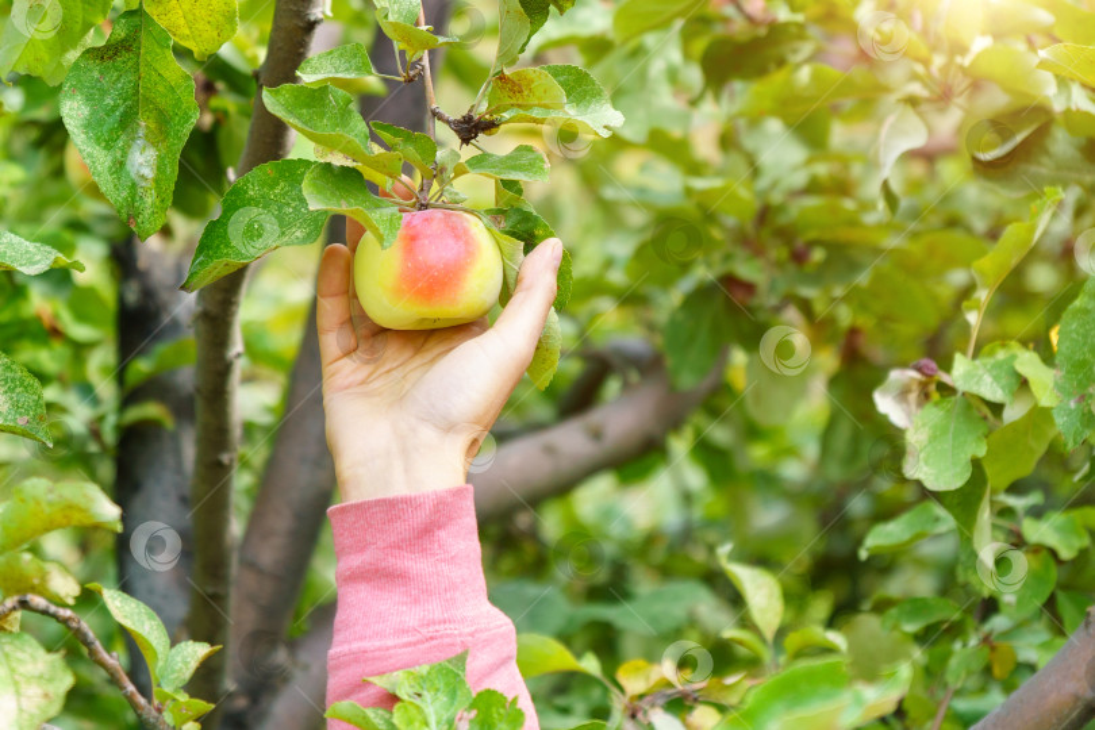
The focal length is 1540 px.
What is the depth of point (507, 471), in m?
1.141
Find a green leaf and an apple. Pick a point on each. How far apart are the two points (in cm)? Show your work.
Green leaf: pixel (131, 118), depth ≈ 65.6 cm
Apple: pixel (429, 272), depth ≈ 67.8 cm
Difference across the image ≈ 14.0 cm
Depth difference = 67.8 - 65.6 = 2.2 cm
Distance = sqrt(difference across the image^2 + depth difference^2) = sqrt(14.0^2 + 2.2^2) = 14.2 cm
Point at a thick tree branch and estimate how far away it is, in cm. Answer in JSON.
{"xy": [588, 442], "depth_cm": 120.7}
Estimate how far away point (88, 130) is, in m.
0.646
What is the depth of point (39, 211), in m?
1.155
